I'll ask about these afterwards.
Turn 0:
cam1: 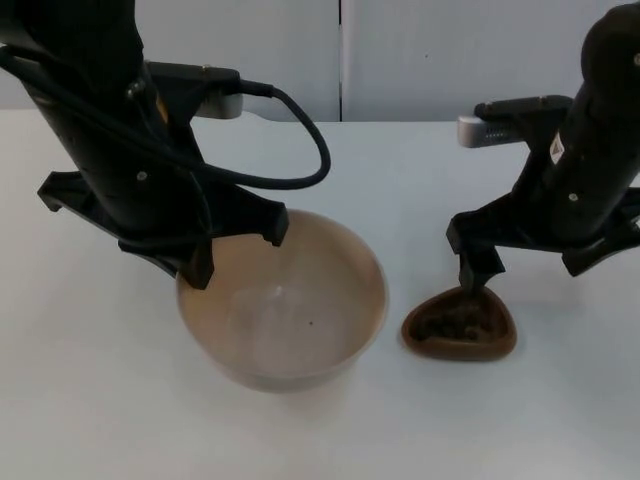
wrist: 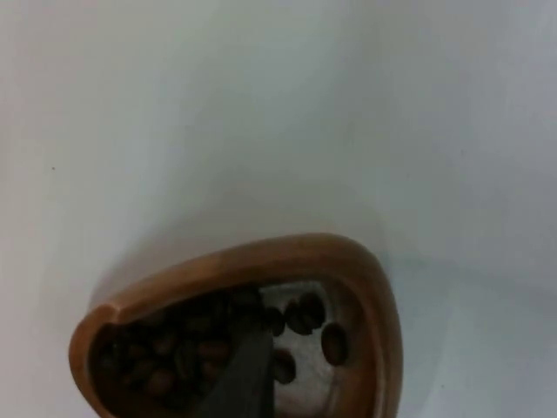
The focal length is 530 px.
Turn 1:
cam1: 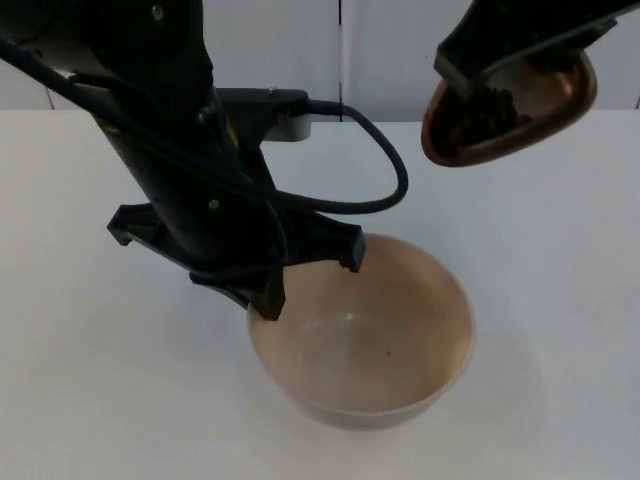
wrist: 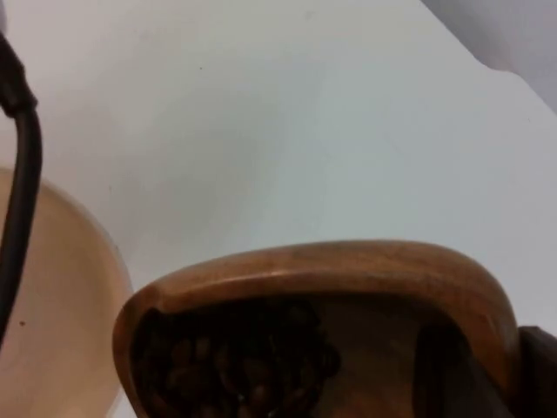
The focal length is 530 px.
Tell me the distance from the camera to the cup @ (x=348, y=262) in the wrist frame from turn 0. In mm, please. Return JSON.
{"estimate_mm": 148}
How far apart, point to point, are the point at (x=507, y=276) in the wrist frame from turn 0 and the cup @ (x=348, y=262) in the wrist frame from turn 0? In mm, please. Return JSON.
{"estimate_mm": 56}
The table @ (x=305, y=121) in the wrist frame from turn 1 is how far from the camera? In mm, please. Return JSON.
{"estimate_mm": 439}
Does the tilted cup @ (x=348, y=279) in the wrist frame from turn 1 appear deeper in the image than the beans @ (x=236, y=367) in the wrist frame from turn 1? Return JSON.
{"estimate": false}
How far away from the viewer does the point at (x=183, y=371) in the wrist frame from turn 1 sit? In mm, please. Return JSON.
{"estimate_mm": 132}
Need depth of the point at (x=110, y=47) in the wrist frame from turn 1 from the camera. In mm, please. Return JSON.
{"estimate_mm": 376}
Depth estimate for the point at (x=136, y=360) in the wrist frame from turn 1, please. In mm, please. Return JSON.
{"estimate_mm": 128}
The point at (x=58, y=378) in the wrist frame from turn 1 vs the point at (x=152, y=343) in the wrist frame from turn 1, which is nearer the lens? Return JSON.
{"estimate": "point at (x=152, y=343) in the wrist frame from turn 1"}
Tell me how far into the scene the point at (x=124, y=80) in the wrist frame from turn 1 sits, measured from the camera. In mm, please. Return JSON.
{"estimate_mm": 376}
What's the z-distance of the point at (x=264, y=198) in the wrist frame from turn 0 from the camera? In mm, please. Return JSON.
{"estimate_mm": 168}
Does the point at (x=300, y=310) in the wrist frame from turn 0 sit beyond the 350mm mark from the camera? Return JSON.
{"estimate": false}
